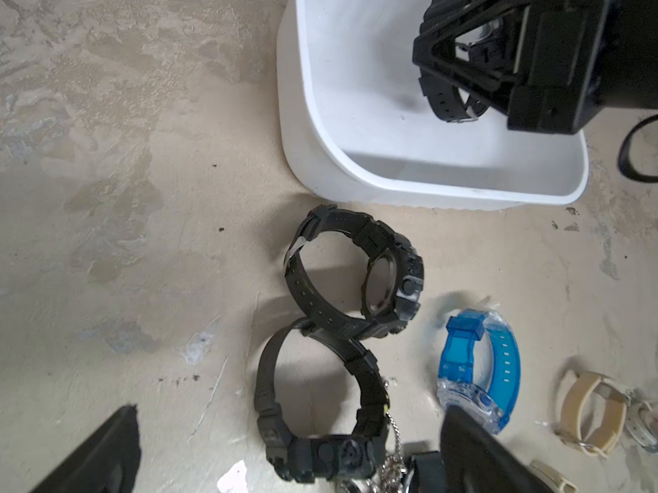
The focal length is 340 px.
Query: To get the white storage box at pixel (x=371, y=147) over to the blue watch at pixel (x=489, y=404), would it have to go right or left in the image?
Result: right
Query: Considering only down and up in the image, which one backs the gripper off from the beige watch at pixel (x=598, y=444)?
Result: up
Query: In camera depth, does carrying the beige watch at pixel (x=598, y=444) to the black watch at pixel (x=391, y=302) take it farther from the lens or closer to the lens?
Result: closer
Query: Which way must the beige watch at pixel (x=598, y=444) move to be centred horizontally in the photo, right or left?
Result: left
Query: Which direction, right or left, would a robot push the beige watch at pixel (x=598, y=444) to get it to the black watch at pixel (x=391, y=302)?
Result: left
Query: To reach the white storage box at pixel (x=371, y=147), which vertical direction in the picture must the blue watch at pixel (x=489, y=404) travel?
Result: up
